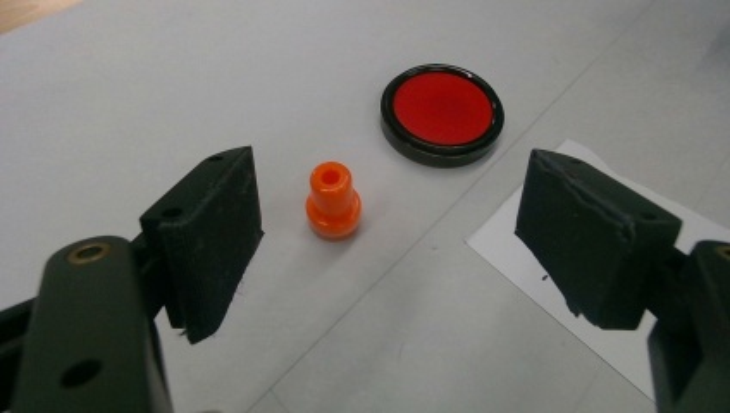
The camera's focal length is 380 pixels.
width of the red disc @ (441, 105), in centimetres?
Approximately 5.4 centimeters.
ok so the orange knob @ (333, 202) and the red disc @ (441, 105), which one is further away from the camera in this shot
The red disc.
